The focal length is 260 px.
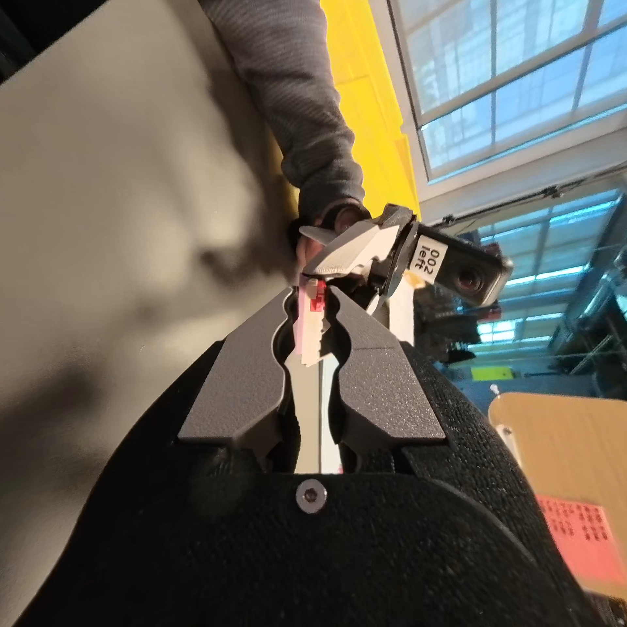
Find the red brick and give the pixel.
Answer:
(317, 300)

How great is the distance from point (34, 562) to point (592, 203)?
5.303m

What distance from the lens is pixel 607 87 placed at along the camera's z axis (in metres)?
2.445

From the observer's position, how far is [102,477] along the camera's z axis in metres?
0.057

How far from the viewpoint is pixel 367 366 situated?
0.277 feet

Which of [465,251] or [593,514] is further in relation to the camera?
[593,514]

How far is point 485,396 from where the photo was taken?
4675 mm

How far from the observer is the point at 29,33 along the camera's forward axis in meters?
0.188

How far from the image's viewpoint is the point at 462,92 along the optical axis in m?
2.549

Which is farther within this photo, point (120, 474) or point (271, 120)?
point (271, 120)

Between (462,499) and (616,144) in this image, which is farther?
(616,144)

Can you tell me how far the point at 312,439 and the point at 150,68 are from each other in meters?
0.298

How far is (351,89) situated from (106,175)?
26.9 centimetres

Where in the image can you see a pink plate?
(301, 322)

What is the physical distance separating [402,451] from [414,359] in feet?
0.110

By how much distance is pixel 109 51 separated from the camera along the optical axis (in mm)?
144

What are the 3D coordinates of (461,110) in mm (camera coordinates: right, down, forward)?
(1511, -2071, 2684)

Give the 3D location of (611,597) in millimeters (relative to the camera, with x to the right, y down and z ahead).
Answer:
(354, 337, 312)

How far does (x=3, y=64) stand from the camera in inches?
6.83

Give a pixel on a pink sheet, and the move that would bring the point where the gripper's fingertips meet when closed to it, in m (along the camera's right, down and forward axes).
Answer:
(576, 542), offset (0.346, 0.314, 0.192)

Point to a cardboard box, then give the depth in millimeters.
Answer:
[559,458], 400 millimeters
